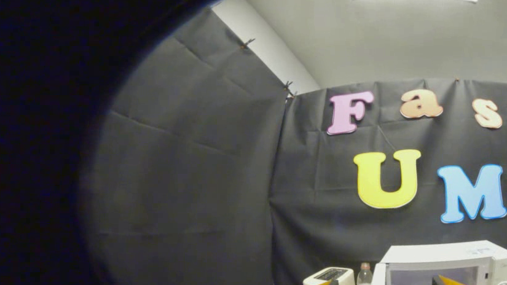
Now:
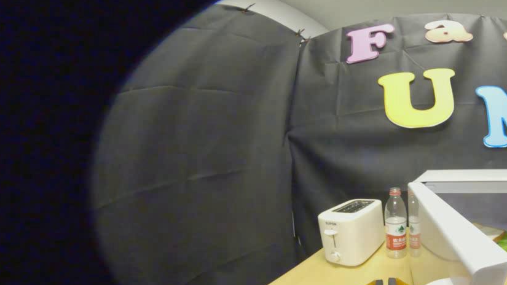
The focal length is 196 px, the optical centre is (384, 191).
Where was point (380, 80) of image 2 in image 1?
[355, 159]
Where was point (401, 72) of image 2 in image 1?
[374, 152]
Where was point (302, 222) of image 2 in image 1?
[281, 282]
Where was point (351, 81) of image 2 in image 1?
[330, 154]
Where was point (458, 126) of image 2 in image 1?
[420, 205]
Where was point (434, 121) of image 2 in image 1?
[399, 203]
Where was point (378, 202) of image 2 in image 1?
[350, 271]
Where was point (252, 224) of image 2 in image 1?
[238, 279]
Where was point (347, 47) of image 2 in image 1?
[329, 115]
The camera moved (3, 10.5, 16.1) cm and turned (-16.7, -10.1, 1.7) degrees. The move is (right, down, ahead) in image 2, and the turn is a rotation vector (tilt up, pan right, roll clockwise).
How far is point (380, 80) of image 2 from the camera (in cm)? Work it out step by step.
Same point in image 1: (355, 159)
Lens distortion: too large to triangulate
Estimated depth: about 79.9 cm
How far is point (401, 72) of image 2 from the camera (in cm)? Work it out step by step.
Same point in image 1: (374, 152)
Lens distortion: too large to triangulate
Estimated depth: about 77.9 cm
